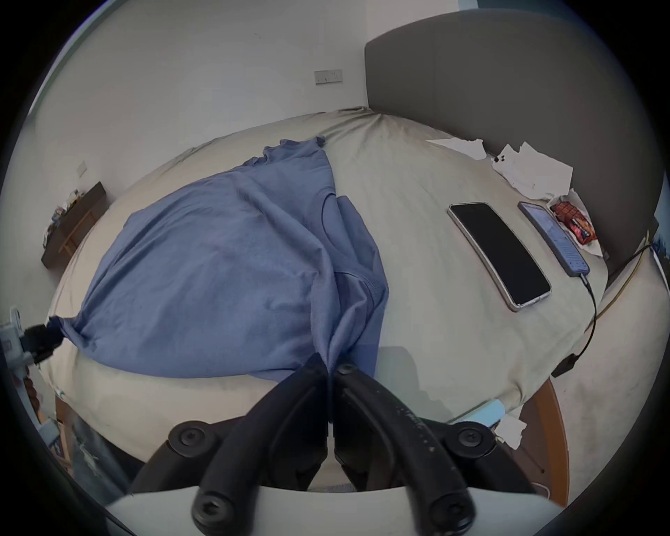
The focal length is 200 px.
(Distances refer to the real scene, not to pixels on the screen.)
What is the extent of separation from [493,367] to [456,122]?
70.7 cm

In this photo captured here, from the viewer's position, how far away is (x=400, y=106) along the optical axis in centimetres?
70.7

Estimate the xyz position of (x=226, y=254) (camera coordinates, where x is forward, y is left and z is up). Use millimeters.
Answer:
(199, 120, 15)

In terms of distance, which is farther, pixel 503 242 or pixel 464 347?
pixel 503 242

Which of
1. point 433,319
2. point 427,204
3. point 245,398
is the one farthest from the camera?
point 427,204

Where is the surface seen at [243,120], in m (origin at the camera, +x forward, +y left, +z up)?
(0.957, 0.598, 0.962)

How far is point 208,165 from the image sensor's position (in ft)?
1.686

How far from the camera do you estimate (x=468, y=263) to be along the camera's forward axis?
0.172m

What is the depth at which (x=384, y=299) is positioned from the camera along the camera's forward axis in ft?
0.498

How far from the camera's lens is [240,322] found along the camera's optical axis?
14.9cm

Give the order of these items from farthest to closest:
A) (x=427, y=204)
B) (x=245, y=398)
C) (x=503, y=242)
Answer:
(x=427, y=204)
(x=503, y=242)
(x=245, y=398)

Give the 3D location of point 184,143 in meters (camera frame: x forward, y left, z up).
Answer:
(0.918, 1.037, 0.863)

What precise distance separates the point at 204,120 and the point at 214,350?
1.475 m

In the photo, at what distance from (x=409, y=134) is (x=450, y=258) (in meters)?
0.524

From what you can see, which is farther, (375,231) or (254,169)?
(254,169)

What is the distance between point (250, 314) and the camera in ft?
0.502

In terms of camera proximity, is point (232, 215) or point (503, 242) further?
point (232, 215)

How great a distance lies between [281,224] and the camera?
0.212 meters

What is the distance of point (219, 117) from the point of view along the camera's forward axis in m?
0.886

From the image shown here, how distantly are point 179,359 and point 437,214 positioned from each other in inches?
12.53

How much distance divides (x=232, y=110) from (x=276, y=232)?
1318 millimetres

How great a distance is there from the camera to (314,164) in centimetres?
32.3

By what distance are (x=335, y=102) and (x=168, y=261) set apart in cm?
137.0
